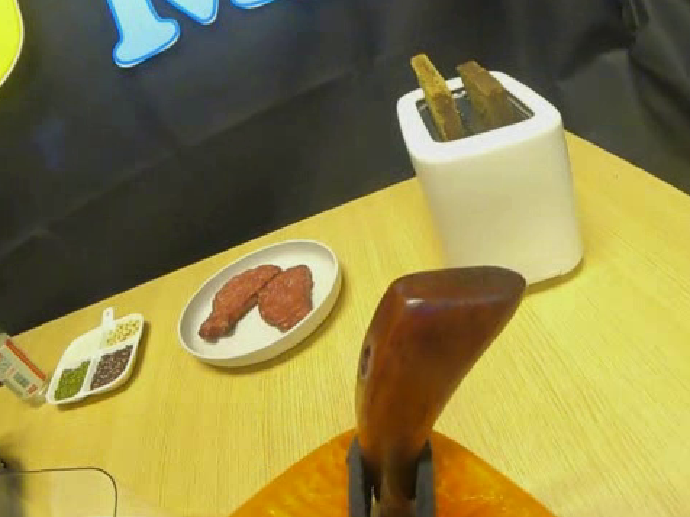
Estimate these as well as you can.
Q1. How far back from the spot at pixel <555, 261> is the spot at pixel <237, 277> along the optical axis (cm)? Format: JSON
A1. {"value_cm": 22.0}

Q2. Tell me which of the spot at pixel <639, 310> and the spot at pixel <400, 230> is more distant from the lens. Format: JSON
A2. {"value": "spot at pixel <400, 230>"}

Q3. Is the spot at pixel <51, 451> more distant from the camera than 77cm? Format: JSON
A3. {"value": false}

Q4. Is the spot at pixel <464, 341> at less than 5cm from the camera? Format: JSON
A4. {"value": false}

Q5. how far away is the spot at pixel <529, 472> from the camera in this shot
In cm, please. Format: JSON
A5. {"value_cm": 24.6}

Q6. Q: distance between the spot at pixel <639, 310> and the spot at pixel <400, 230> (cm)? Format: JSON
A6. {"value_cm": 30.9}

